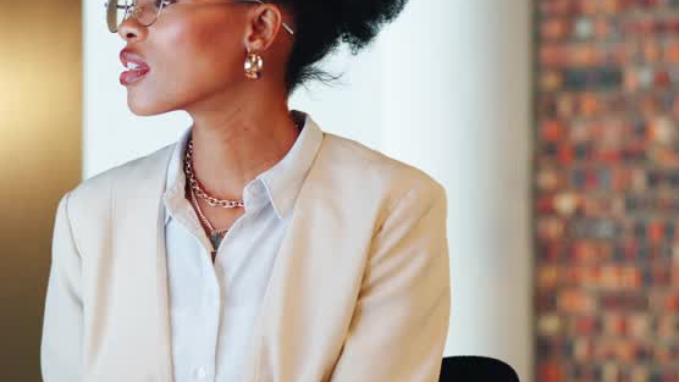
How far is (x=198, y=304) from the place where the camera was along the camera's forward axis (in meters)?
1.72

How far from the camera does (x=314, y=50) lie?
1.97 metres

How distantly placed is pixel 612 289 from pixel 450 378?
3.62 metres

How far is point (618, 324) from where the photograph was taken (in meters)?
5.37

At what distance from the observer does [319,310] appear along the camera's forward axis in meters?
1.65

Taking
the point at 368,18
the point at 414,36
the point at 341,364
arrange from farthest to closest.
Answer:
the point at 414,36 → the point at 368,18 → the point at 341,364

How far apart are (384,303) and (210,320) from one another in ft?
0.66

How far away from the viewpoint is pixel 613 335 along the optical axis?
211 inches

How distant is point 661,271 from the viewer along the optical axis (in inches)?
210

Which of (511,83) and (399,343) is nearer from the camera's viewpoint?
(399,343)

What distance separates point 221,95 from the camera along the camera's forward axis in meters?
1.81

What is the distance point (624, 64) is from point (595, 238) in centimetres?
63

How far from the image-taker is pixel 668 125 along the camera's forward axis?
532 cm

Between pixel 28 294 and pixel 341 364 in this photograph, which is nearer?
pixel 341 364

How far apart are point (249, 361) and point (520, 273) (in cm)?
375

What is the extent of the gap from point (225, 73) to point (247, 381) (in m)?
0.39

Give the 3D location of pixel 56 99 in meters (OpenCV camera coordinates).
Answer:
(-0.55, -0.18, 2.86)

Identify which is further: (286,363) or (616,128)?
(616,128)

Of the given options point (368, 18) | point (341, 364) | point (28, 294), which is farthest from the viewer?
point (28, 294)

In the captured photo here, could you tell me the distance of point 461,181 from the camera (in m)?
5.11

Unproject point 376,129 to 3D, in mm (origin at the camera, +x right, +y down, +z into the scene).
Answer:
(125, -207, 5047)

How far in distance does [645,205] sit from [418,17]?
1.06 metres

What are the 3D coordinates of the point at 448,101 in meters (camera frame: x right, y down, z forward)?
(0.37, -0.31, 5.13)
